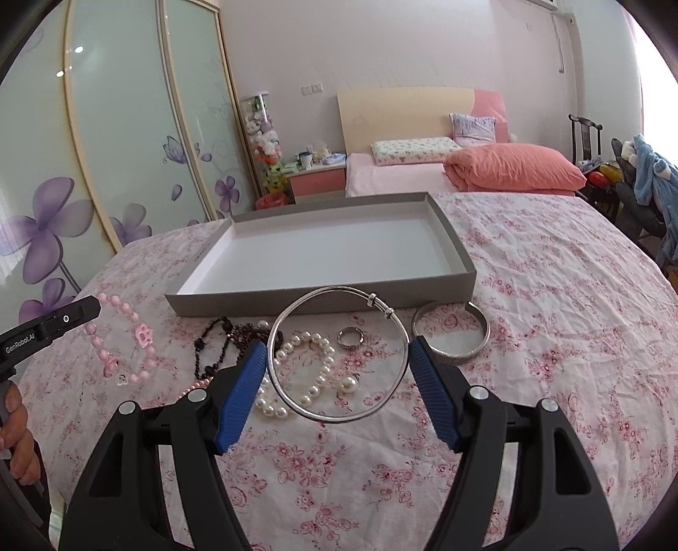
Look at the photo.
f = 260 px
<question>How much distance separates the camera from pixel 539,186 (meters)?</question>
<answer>0.89</answer>
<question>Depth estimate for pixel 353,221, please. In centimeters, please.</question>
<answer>38</answer>
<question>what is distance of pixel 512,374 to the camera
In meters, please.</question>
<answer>0.15</answer>
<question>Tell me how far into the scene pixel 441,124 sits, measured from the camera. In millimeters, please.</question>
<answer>1821</answer>
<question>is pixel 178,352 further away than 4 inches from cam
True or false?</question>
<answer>true</answer>
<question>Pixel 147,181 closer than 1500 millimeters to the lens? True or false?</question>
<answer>true</answer>
